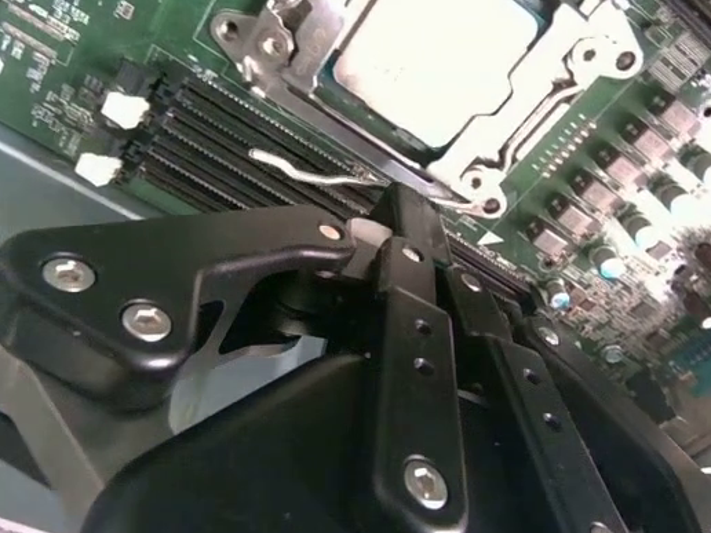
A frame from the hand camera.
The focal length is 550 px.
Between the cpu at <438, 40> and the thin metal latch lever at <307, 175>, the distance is 5.6 centimeters.
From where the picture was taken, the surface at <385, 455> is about 6.5 centimeters away.
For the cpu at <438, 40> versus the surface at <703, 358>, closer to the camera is the cpu at <438, 40>.
